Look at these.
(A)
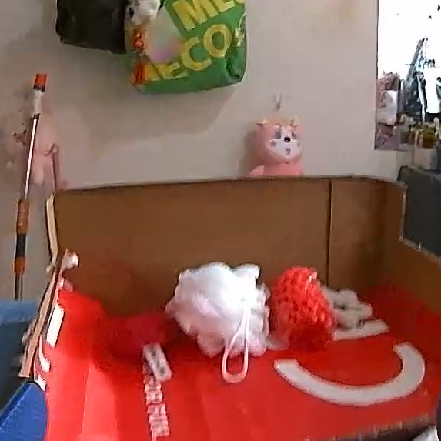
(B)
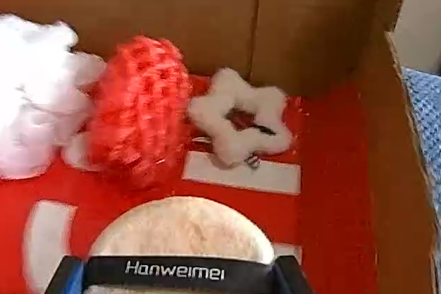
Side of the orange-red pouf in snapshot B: left.
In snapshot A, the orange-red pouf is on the right.
